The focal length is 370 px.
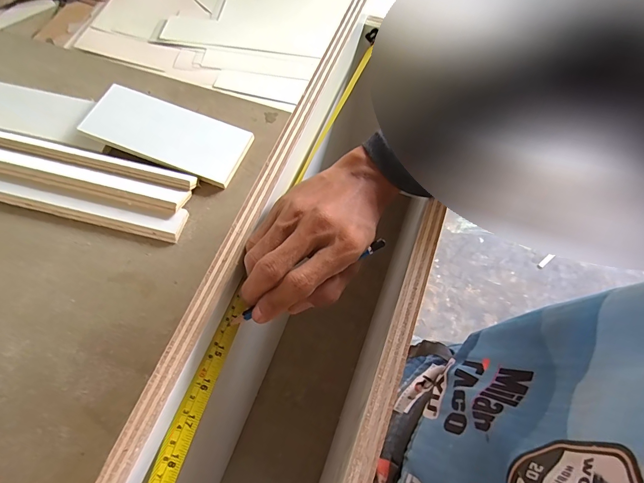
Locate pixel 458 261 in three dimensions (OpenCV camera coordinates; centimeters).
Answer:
(54.2, 7.8, 146.1)

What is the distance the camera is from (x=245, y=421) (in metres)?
0.512

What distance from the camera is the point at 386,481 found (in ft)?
1.365

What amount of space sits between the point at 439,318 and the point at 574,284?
1.763ft

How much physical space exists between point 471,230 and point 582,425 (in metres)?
1.339

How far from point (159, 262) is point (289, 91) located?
1435 mm

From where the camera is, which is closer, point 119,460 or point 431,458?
point 119,460

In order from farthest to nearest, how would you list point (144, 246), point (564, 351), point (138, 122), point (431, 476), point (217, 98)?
point (217, 98), point (138, 122), point (144, 246), point (431, 476), point (564, 351)

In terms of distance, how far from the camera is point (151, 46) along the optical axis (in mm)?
1783

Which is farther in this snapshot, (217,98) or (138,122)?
(217,98)

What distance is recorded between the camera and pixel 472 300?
139.3cm

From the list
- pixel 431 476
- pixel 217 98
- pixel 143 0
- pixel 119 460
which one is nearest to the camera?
pixel 119 460

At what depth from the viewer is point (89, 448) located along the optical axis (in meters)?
0.511

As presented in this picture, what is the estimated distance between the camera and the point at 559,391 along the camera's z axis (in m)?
0.294

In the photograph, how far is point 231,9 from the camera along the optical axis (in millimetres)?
1885

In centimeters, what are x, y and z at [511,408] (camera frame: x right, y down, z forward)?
(16.1, 14.2, 31.4)

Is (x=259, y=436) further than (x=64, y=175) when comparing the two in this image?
No

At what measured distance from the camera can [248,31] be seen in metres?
1.845

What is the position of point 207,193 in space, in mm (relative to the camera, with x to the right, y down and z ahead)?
(-211, -88, 678)

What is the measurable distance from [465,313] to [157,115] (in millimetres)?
1196

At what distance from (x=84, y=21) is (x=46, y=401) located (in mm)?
2057

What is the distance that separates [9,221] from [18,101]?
0.835 feet

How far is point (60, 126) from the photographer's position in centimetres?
70.3
